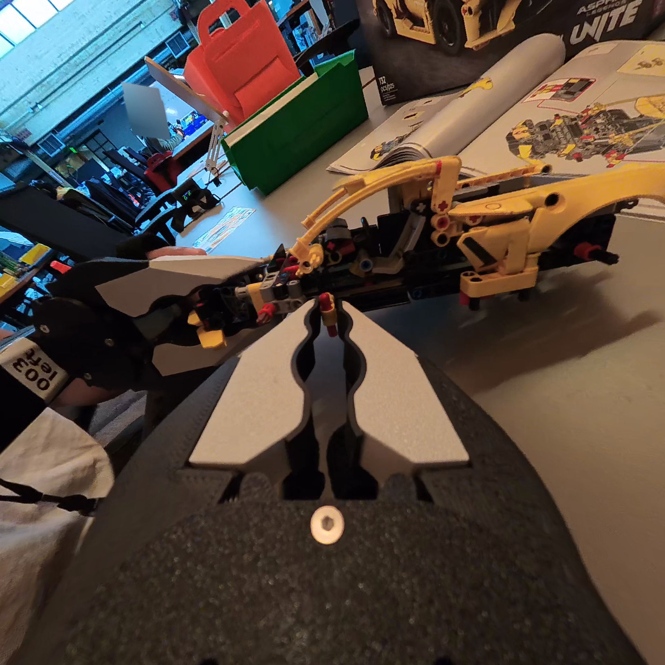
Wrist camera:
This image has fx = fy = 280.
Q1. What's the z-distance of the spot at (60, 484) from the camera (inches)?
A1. I'd estimate 9.7 inches.

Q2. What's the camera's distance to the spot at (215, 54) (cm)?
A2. It's about 82.0 centimetres away.

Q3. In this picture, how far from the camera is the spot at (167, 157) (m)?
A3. 2.578 metres, roughly.

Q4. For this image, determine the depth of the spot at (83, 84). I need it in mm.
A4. Around 4756 millimetres.

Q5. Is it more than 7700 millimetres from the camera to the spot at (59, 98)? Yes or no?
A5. No.

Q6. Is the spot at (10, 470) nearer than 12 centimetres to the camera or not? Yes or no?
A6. No.

